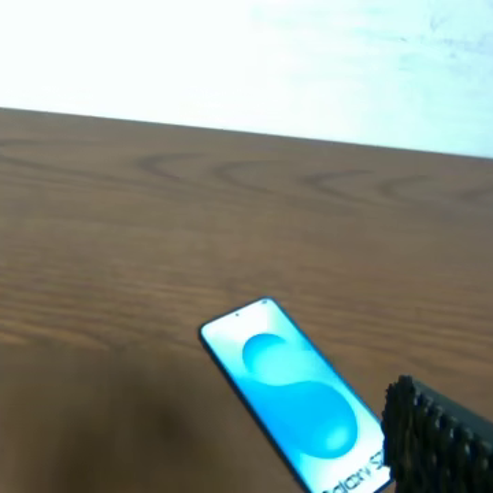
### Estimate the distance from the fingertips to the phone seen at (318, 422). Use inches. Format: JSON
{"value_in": 9.5}

